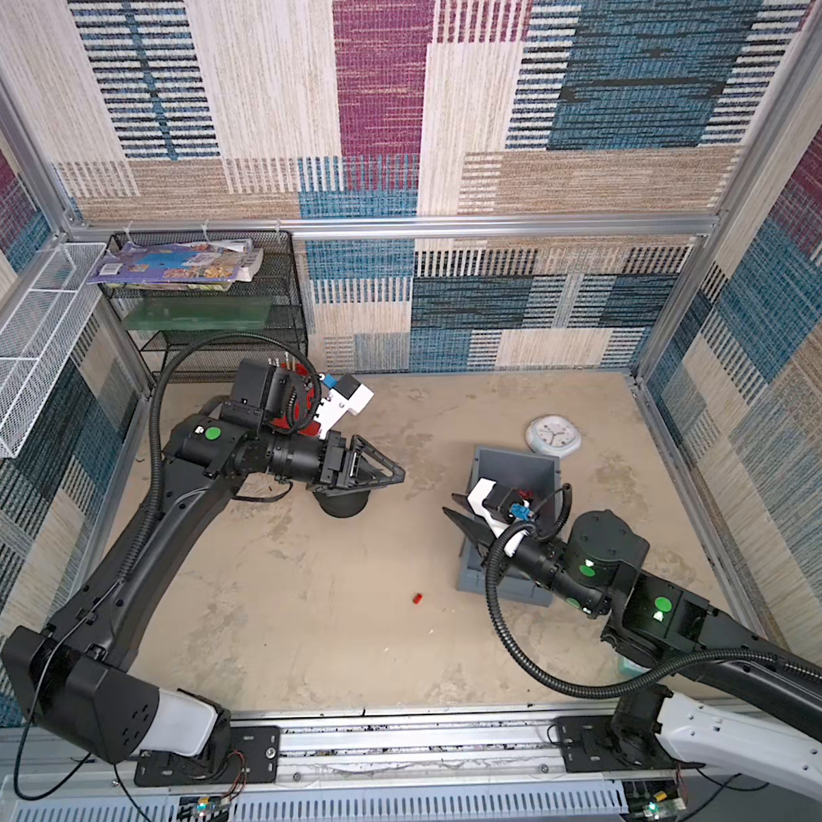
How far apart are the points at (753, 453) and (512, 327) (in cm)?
52.2
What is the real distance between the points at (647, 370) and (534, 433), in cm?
38.4
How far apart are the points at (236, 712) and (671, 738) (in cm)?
60.1
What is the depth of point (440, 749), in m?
0.768
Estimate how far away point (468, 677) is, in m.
0.818
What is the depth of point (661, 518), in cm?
99.1
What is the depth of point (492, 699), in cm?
79.9
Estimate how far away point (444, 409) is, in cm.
117.1
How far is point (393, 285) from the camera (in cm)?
109.0
